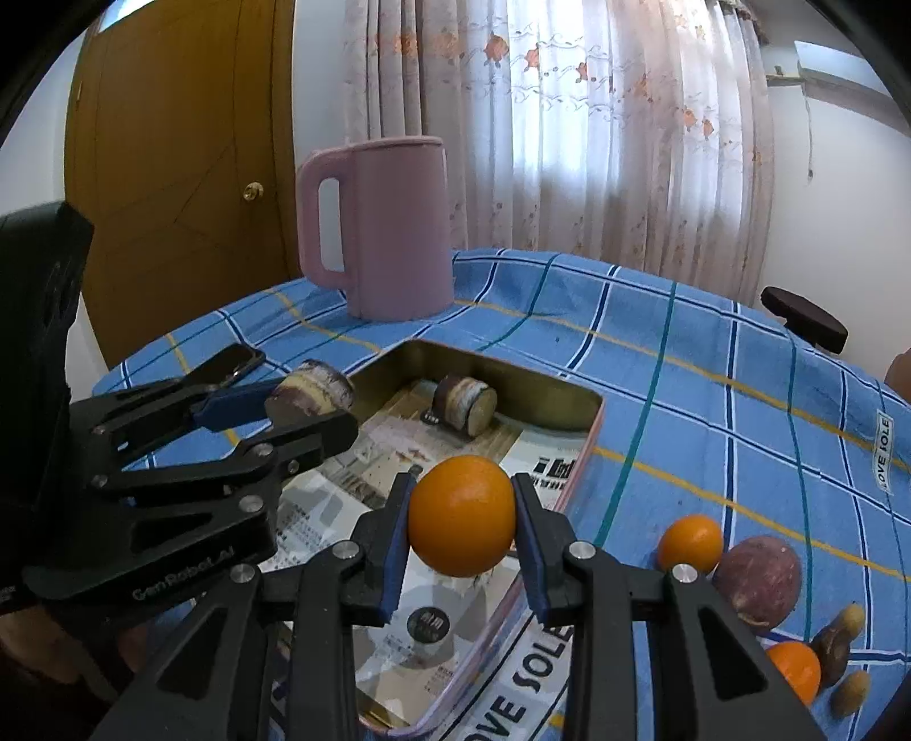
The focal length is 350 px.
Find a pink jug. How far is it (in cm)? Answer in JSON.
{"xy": [393, 204], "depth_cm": 32.9}
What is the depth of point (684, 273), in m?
1.38
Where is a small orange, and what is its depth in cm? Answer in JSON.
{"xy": [463, 505], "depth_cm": 9.4}
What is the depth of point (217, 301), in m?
0.84
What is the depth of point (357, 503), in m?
0.19
